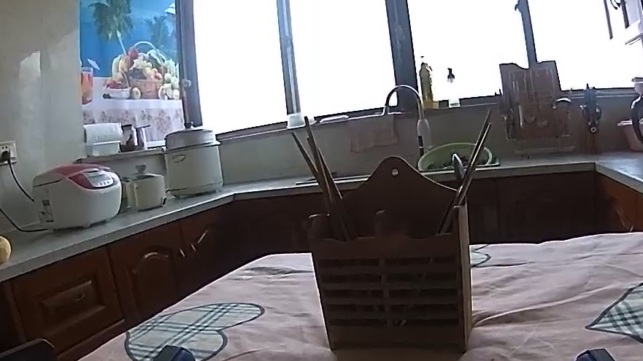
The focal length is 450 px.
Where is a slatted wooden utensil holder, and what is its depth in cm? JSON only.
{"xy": [394, 286], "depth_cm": 42.3}
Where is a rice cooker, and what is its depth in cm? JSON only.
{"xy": [74, 194], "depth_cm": 121.1}
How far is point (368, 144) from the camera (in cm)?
221.0
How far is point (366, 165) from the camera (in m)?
2.230
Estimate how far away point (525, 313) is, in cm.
47.2
